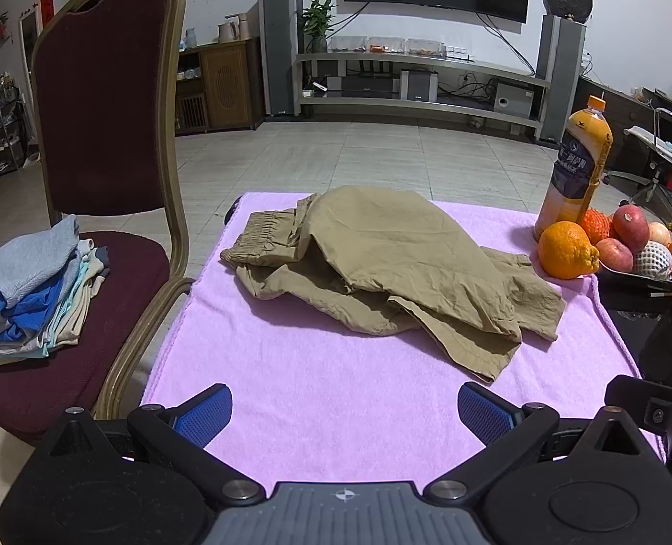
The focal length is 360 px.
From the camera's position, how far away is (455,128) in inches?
85.81

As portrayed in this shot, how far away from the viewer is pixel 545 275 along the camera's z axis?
1.648 ft

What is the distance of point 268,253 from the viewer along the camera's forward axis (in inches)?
18.50

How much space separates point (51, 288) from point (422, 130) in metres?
2.21

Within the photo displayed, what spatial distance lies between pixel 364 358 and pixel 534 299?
255mm

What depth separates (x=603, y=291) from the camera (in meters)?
0.48

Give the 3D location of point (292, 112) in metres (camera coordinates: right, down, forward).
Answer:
(-0.307, -1.120, 2.266)

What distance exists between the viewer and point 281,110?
2261 millimetres

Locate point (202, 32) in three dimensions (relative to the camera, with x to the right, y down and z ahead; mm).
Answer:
(-976, -1765, 1998)

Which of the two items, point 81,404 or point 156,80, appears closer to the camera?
point 81,404

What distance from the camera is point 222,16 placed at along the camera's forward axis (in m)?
1.92

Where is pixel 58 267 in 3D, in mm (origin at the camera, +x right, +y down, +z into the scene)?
(-355, -14, 347)

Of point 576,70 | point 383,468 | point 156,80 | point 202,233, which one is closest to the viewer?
point 383,468

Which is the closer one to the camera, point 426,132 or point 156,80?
point 156,80

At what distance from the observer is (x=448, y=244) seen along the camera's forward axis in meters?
0.49

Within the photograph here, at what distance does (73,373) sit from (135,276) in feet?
0.59

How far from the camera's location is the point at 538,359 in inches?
15.28

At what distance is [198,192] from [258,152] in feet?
1.59

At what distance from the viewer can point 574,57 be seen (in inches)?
62.78

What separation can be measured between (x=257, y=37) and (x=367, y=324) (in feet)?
7.47

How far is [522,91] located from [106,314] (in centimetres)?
249.0

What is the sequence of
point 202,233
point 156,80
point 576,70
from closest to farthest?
1. point 156,80
2. point 202,233
3. point 576,70
